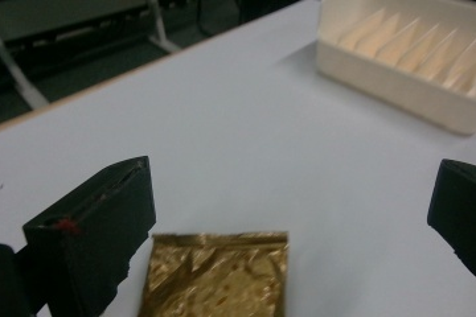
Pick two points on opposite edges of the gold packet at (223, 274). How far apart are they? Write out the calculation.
Actual size ≈ 9.0 cm
Opposite edges: (147, 274), (286, 274)
Apparent size = 286 - 147 = 139 px
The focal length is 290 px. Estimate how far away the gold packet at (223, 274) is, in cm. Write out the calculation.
Distance = focal length · actual size / apparent size = 290 · 9.0 / 139 = 18.8 cm
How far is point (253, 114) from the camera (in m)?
0.33
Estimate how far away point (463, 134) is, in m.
0.32
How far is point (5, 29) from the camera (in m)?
1.24
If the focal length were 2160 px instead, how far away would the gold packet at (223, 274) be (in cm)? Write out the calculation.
Distance = focal length · actual size / apparent size = 2160 · 9.0 / 139 = 139.9 cm
